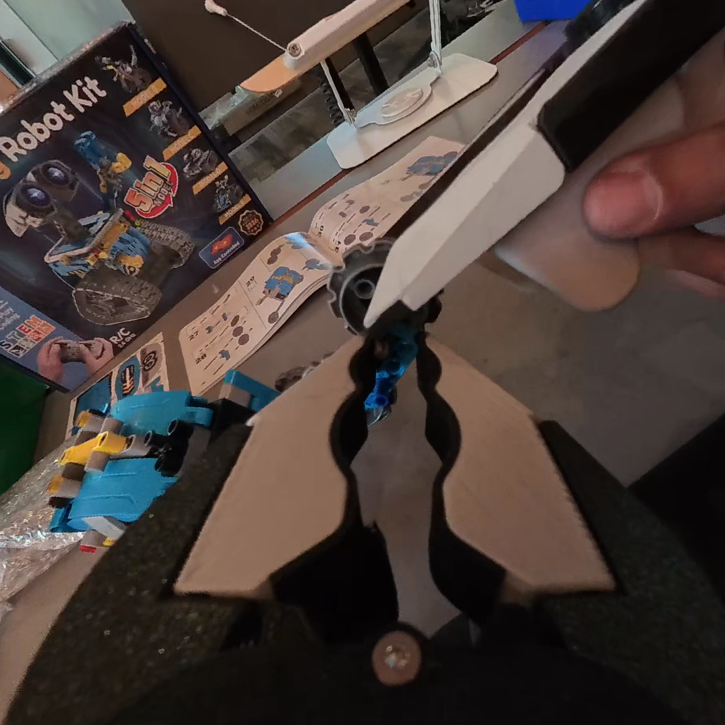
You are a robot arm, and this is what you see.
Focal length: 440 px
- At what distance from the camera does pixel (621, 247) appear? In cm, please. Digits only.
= 11.4
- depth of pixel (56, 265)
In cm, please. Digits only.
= 48.2
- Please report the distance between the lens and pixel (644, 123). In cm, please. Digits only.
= 10.1
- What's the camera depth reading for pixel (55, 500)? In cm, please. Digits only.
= 21.4
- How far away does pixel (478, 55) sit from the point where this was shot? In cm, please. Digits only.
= 59.0
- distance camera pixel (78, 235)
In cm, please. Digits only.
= 47.8
